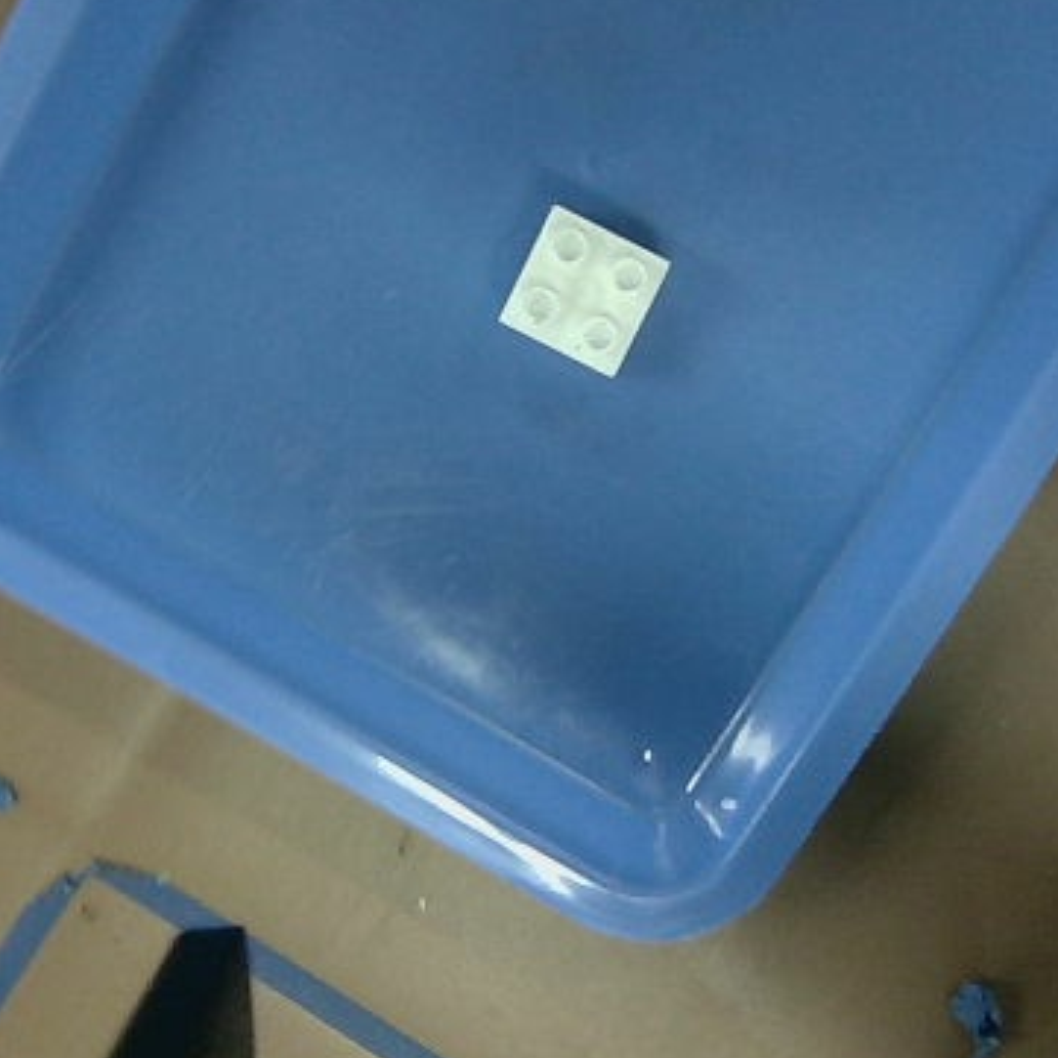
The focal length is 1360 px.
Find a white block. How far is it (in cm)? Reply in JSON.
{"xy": [590, 285], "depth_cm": 33.4}
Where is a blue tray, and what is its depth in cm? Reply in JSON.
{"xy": [915, 39], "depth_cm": 34.4}
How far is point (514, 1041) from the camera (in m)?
0.382
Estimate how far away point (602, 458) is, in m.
0.360
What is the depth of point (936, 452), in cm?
35.0
